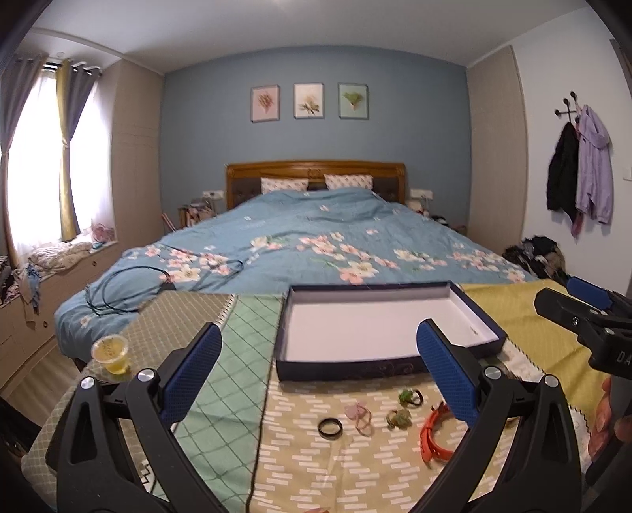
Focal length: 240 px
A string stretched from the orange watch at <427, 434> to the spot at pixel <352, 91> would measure 9 ft.
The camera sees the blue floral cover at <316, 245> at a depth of 3 ft.
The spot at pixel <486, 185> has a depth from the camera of 7 ft.
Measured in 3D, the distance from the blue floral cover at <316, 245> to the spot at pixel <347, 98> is 7 ft.
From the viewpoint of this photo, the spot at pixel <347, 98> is 7 ft away.
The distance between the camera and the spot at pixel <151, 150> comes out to 7 ft.
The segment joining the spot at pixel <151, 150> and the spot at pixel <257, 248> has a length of 8 ft.
